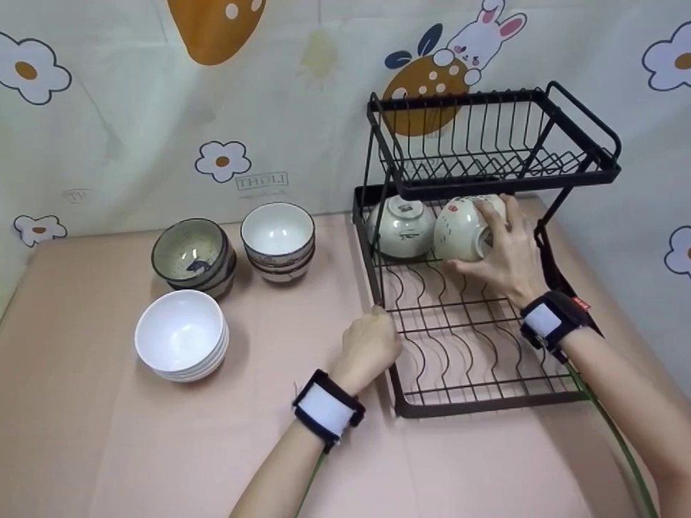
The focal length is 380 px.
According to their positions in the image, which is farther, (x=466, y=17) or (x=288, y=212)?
(x=288, y=212)

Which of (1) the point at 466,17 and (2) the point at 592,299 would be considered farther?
(2) the point at 592,299

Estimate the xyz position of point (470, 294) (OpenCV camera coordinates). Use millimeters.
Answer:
(199, 57, 621)

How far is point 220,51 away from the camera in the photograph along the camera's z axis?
0.427m

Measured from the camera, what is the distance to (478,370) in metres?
0.563

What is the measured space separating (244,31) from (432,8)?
0.765ft

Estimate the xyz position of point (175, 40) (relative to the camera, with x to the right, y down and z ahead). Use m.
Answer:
(-0.205, -0.261, 0.433)

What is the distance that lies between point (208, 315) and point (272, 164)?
0.917 feet

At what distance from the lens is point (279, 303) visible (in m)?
0.622

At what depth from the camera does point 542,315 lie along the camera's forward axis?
477mm

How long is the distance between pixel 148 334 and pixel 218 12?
0.390 meters

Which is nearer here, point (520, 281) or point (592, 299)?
point (520, 281)

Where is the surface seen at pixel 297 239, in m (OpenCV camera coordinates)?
(-0.079, -0.031, 0.602)

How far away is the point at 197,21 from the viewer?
407mm

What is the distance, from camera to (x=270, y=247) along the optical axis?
0.595m

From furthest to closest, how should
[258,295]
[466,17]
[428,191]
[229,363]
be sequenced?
[258,295] → [229,363] → [466,17] → [428,191]

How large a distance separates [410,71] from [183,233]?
0.423 metres

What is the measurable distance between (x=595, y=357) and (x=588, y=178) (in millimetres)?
203

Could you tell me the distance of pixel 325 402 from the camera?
1.331 ft

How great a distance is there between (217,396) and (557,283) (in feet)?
1.720

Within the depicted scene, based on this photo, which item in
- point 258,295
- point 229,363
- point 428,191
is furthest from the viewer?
point 258,295

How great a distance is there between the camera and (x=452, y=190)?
441 mm

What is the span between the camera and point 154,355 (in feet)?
1.514
